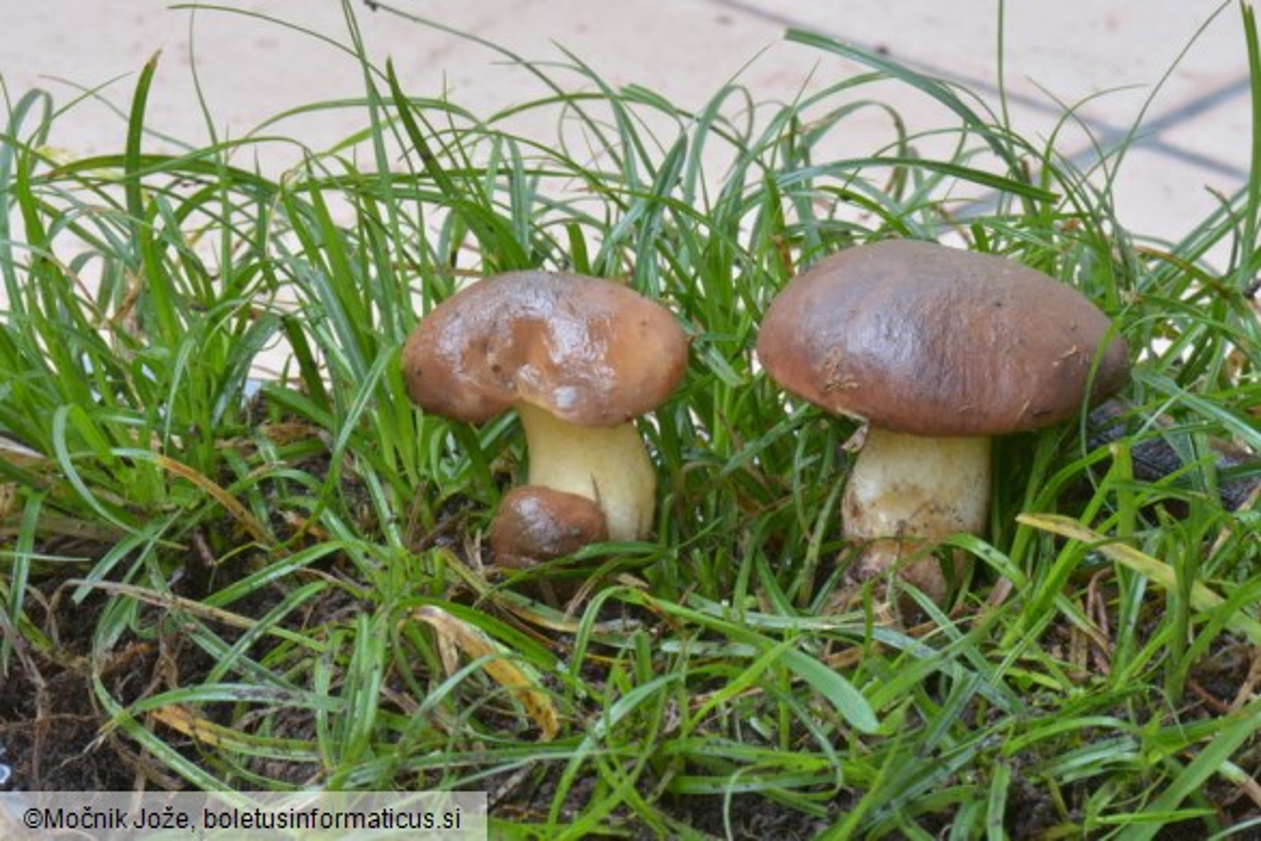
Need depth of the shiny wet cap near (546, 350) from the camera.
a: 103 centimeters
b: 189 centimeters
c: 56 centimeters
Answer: c
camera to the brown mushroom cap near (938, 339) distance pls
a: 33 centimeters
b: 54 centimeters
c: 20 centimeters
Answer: b
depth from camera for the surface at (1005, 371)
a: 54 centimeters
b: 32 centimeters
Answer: a
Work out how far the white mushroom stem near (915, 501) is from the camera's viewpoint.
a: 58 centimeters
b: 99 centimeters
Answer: a
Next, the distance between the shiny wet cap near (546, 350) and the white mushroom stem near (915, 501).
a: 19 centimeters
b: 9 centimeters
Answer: b
